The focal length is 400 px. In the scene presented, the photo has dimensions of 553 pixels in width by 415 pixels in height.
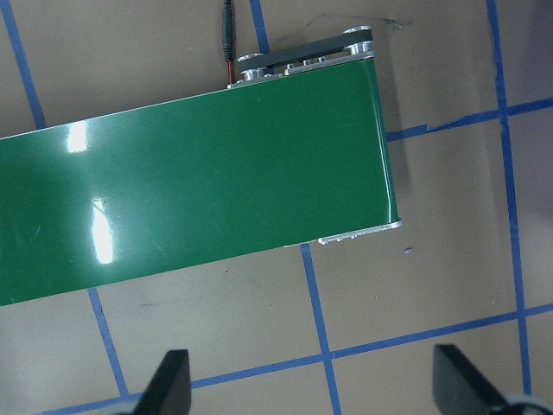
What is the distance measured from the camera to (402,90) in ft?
1.38

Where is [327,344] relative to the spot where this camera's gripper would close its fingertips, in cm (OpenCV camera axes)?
(4.3, 10.6, 31.4)

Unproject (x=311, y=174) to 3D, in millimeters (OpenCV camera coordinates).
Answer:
(27, -28, 362)

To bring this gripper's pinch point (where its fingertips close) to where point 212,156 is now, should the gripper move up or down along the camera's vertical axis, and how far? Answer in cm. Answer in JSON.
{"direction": "up", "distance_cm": 10.3}

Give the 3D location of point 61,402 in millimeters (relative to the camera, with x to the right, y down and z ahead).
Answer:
(-262, 236, 474)

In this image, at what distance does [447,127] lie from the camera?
0.43 m

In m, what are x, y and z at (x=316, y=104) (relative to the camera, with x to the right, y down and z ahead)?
(0.031, -0.088, 0.351)

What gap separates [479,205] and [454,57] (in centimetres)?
16.3

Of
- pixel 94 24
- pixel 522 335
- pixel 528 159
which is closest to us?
pixel 94 24

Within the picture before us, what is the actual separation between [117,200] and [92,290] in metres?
0.15

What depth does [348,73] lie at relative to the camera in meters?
0.35

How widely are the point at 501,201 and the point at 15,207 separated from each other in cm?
49.4

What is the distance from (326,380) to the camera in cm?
48.3

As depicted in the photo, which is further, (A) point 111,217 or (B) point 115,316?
(B) point 115,316

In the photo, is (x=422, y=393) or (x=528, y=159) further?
(x=422, y=393)

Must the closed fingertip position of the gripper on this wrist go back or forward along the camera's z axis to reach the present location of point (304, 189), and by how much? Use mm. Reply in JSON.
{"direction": "forward", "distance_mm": 204}

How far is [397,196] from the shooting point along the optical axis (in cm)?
44.3

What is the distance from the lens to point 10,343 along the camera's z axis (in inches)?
17.97

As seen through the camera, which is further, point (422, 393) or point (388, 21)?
point (422, 393)

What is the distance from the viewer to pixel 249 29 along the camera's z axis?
0.40m

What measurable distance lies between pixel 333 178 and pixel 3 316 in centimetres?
40.3

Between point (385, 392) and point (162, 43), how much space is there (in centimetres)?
47.3

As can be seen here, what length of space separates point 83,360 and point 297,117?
37.5 centimetres

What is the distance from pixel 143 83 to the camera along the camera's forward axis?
1.340 feet

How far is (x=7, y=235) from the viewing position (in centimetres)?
35.9

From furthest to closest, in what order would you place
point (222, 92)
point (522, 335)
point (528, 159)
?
1. point (522, 335)
2. point (528, 159)
3. point (222, 92)

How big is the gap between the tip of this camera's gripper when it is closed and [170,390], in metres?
0.06
